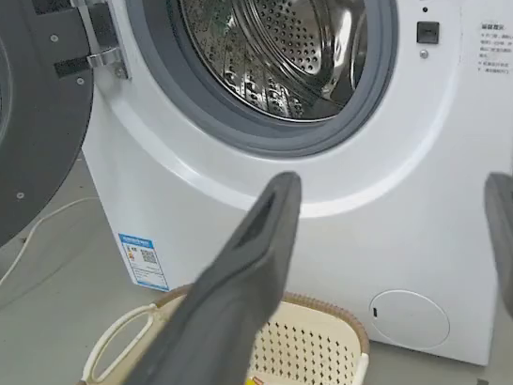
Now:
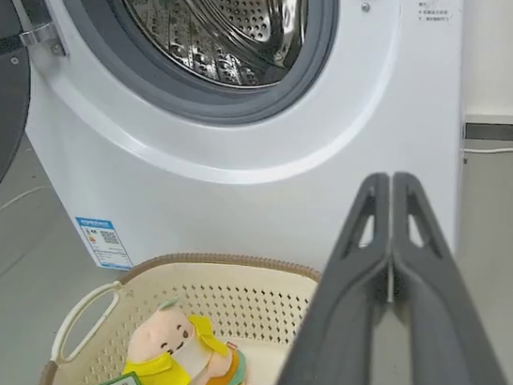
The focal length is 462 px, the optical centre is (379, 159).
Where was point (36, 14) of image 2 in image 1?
[104, 38]
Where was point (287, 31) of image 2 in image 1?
[336, 65]
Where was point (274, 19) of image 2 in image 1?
[326, 53]
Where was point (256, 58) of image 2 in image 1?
[305, 90]
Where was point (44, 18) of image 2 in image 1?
[112, 42]
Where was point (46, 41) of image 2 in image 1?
[111, 64]
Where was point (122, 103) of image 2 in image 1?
[176, 128]
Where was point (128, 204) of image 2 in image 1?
[170, 225]
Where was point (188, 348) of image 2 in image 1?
hidden
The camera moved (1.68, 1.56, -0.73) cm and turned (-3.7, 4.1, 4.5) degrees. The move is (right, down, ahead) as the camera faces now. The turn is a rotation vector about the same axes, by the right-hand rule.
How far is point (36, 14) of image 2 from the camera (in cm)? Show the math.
Match in image 1: (104, 38)
Lens distortion: too large to triangulate
Estimated depth ≈ 54.5 cm
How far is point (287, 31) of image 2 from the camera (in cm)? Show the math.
Match in image 1: (336, 65)
Lens distortion: small
Without the rotation = (336, 65) rotated by (3.7, -4.1, -4.5) degrees = (293, 37)
Parallax in x = 293 − 287 = 6 px, too small to triangulate
Estimated depth ≈ 89.4 cm
